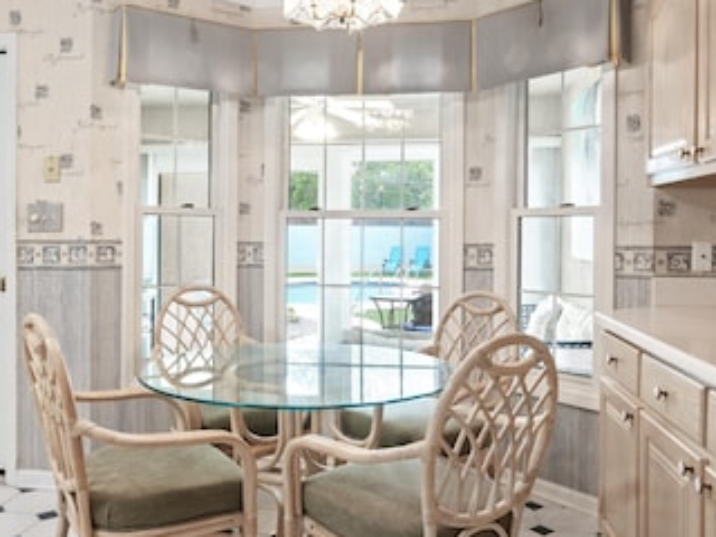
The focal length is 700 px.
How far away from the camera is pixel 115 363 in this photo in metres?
3.35

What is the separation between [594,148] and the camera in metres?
3.18

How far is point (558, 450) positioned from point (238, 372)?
5.31 feet

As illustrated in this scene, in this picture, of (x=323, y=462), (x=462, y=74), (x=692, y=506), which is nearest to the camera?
(x=692, y=506)

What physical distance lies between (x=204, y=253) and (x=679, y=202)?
224 centimetres

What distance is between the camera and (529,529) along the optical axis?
9.70 feet

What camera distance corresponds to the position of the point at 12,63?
3.20 meters

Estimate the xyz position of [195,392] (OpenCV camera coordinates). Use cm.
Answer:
(-49, 37, 211)

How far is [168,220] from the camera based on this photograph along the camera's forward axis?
11.8 feet

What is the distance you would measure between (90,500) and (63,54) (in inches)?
85.6

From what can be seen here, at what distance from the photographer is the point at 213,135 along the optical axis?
3668 mm

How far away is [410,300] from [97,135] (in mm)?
1749

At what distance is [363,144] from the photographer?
3.69 meters

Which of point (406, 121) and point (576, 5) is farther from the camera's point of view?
point (406, 121)

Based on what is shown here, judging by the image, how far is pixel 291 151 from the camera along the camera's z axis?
375 cm

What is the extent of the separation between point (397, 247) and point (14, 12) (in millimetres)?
2189

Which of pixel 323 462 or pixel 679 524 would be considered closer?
pixel 679 524

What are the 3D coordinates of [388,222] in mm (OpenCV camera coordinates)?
(149, -242, 3677)

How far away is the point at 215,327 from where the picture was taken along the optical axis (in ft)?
10.7

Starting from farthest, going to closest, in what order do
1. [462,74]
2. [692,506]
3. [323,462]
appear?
[462,74], [323,462], [692,506]

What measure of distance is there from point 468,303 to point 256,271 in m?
1.15

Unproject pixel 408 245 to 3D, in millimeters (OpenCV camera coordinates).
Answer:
(251, -125, 3663)

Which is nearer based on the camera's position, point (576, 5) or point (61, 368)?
point (61, 368)
